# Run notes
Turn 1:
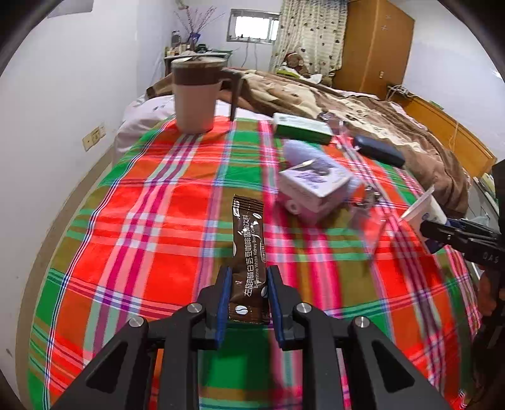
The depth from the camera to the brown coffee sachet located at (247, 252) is 0.124 m.
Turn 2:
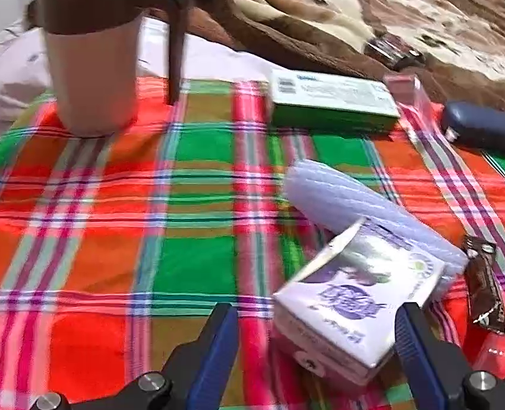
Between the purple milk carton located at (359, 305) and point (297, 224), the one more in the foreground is the purple milk carton located at (359, 305).
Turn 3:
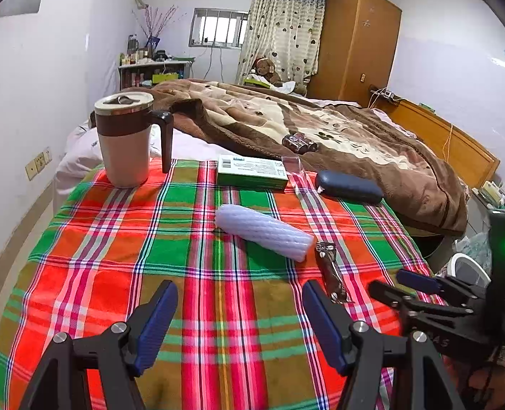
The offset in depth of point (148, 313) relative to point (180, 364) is -0.052 m.
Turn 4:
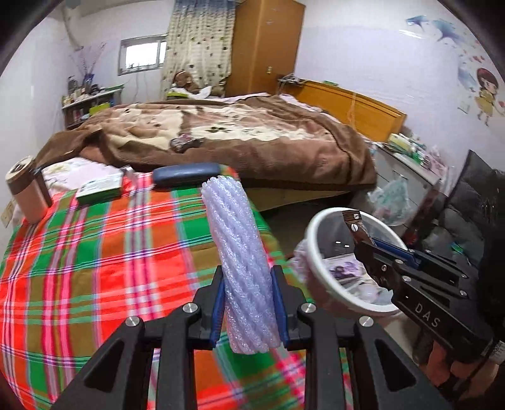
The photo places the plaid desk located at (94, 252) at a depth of 0.217 m.
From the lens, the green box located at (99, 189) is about 0.292 m away.
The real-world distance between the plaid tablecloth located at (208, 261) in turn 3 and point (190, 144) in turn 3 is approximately 0.463 m.
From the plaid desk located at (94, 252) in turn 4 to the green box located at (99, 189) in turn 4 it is 0.147 m.
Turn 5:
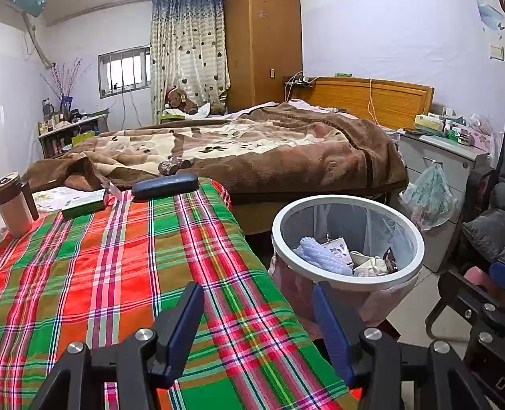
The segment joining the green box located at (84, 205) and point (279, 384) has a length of 0.490 m.
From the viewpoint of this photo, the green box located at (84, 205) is 0.435 m away.
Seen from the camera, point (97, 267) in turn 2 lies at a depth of 0.184 m.
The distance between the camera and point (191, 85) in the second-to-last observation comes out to 1.917 m.
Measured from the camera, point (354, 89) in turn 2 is 0.303 m away.
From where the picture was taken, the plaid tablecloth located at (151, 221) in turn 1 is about 0.166 m away.
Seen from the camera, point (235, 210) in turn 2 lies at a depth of 0.223 m.
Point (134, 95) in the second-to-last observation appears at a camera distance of 1.766 m.
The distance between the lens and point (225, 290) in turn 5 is 0.255 m.
